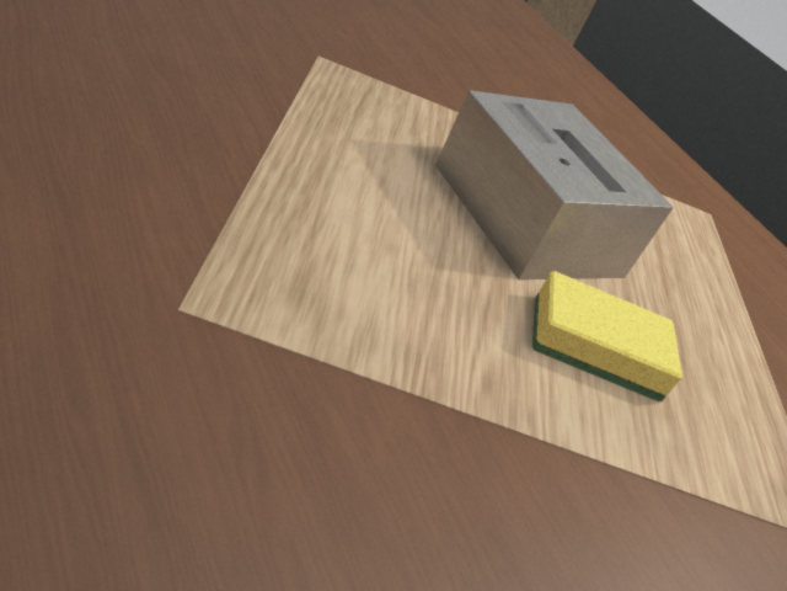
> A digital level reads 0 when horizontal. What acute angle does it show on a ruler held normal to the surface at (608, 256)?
0 deg
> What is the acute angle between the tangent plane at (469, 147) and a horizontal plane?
90 deg
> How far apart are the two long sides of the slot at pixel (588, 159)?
1.8 centimeters
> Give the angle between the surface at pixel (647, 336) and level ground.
0 deg
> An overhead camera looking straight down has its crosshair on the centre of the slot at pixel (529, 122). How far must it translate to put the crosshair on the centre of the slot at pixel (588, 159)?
5.4 centimeters
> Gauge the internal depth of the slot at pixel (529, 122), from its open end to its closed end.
0.3 centimeters
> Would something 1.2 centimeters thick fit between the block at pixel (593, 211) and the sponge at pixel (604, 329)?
Yes
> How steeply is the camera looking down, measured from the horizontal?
36 deg
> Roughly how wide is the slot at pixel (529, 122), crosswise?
2.1 centimeters
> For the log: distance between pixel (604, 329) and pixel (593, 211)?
8.8 centimeters
